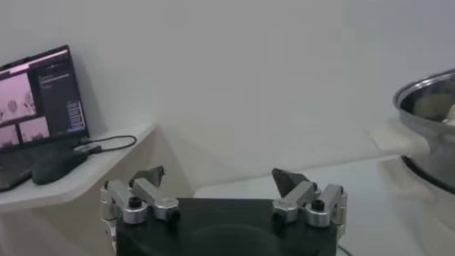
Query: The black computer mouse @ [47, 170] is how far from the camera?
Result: 487 millimeters.
